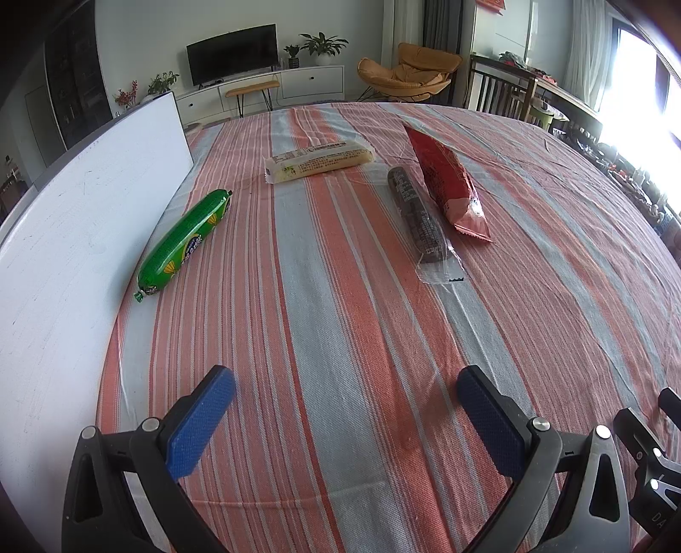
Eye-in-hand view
- Taking depth into account, what's the distance between the surface at (446, 321) and the surface at (560, 291)?
- Approx. 0.103 metres.
- Which is the more faraway one, the surface at (497, 98) or the surface at (445, 446)?
- The surface at (497, 98).
- So how far away from us is the surface at (267, 501) in this picture?
- Approx. 0.079 metres.
- Tell me if the surface at (446, 321) is nearer to the camera than 0.08 metres. True or false?
- False.
